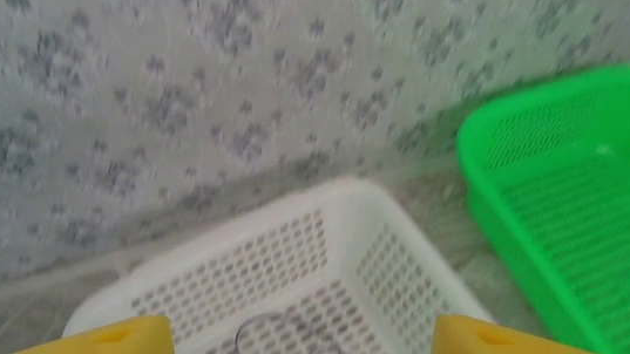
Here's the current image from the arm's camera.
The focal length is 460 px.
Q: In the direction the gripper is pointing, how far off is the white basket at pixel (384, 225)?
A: 24.6 centimeters
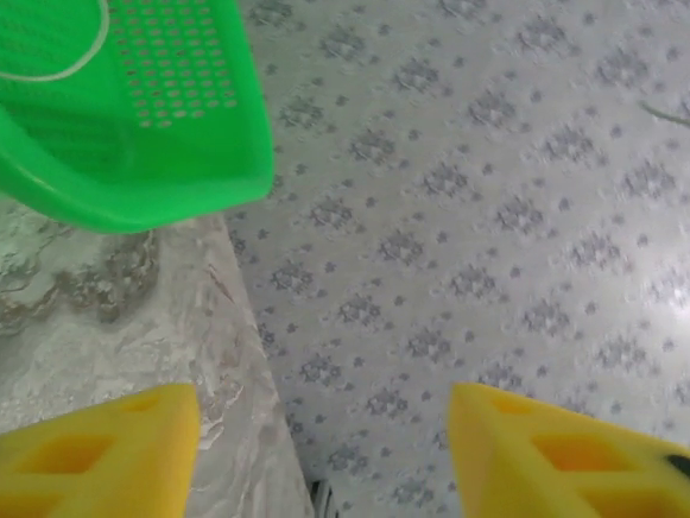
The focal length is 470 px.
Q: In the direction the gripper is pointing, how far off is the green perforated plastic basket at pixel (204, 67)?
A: 27.0 centimeters
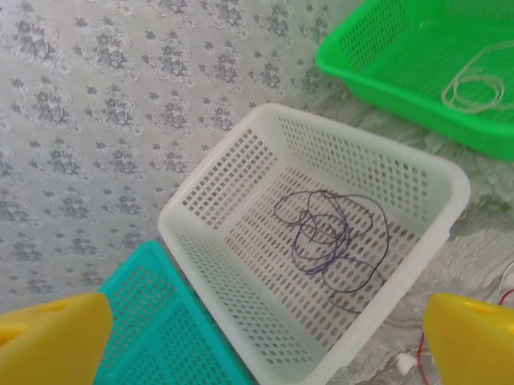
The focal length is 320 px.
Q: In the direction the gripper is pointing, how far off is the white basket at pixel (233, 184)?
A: 41.2 centimeters
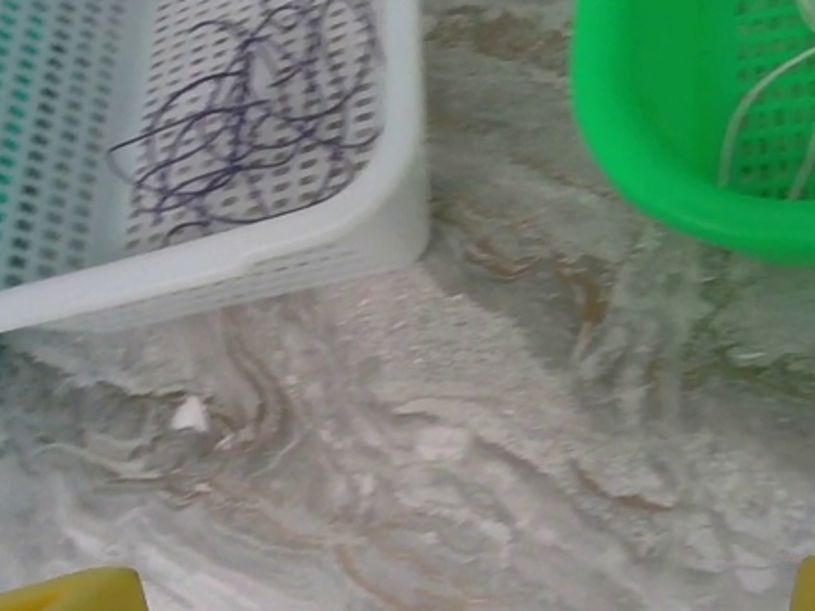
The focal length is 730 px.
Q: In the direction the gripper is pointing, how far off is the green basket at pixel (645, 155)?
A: 13.4 centimeters
